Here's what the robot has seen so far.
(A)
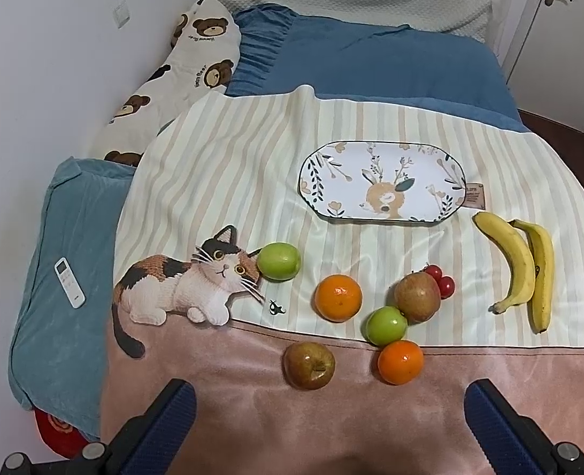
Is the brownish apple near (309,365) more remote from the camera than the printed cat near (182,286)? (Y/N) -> N.
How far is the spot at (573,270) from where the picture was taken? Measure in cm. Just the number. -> 36.6
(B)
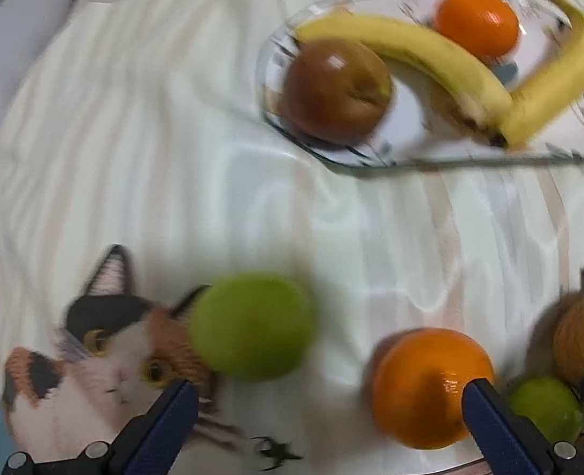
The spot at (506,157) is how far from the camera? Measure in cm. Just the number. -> 15.7
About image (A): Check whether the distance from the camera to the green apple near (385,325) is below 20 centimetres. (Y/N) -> N.
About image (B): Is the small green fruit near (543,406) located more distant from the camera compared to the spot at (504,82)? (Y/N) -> N.
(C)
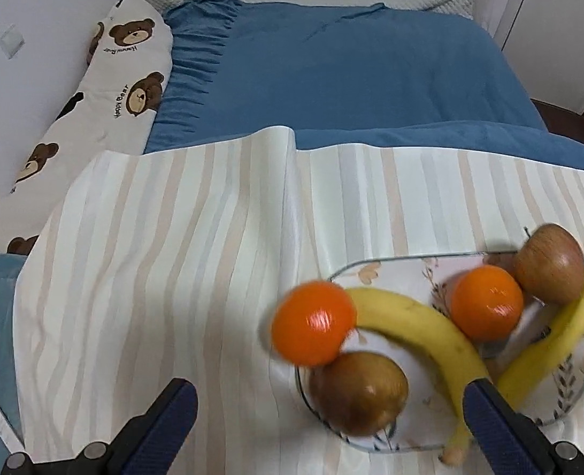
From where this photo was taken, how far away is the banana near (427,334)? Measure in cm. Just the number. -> 21.7
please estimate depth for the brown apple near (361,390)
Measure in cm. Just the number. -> 18.7
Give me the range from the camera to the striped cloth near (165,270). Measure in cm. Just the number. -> 26.0
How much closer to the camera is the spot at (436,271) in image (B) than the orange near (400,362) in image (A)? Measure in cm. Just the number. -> 21.4
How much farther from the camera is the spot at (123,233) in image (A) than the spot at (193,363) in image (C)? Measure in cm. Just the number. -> 33.9
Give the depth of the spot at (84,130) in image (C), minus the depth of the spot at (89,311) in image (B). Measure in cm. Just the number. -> 57.8
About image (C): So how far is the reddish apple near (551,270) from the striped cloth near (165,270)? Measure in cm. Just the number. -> 30.2
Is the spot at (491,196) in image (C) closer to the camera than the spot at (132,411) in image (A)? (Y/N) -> Y.
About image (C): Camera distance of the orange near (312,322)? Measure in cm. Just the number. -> 19.8
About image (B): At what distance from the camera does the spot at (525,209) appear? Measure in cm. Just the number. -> 15.0
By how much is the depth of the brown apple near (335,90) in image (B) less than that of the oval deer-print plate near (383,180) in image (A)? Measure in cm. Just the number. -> 36.7
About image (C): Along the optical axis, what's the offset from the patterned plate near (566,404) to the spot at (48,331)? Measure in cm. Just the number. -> 8.0
